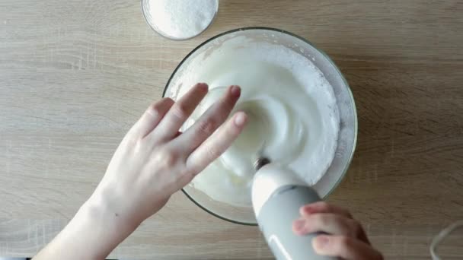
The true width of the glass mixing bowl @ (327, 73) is 0.238 m.
